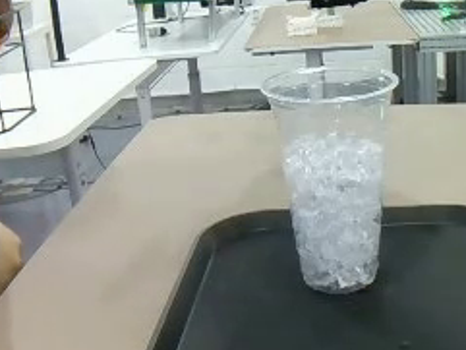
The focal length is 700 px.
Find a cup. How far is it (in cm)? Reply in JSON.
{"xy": [331, 192], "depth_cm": 45.3}
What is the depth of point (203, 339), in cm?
45.5
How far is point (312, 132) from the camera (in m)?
0.435
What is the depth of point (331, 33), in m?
2.309
